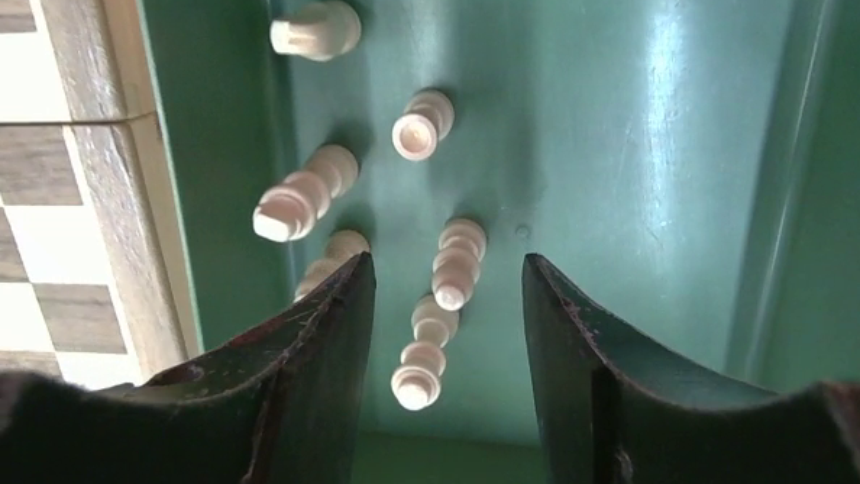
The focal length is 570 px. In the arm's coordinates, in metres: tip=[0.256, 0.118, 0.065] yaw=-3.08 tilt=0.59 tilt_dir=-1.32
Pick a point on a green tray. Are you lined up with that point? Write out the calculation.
Green tray: pixel (681, 126)
Spot straight below the gripper: (471, 202)
Offset right in the picture ≈ 0.068 m
Offset up in the picture ≈ 0.030 m
Picture right, in the arm's axes = (cos(yaw), sin(yaw)) = (cos(-3.08), sin(-3.08)) = (-0.998, -0.062)
Picture up, in the arm's axes = (-sin(yaw), cos(yaw)) = (0.062, -0.998)
Move = offset right × picture right + offset up × picture up = 0.068 × (-0.998, -0.062) + 0.030 × (0.062, -0.998) = (-0.066, -0.034) m
New position = tip + move = (0.256, 0.118) + (-0.066, -0.034) = (0.190, 0.084) m
Distance to move = √((-0.066)² + (-0.034)²) = 0.074 m
Lined up (within 0.02 m)? 0.074 ≥ 0.02, so no
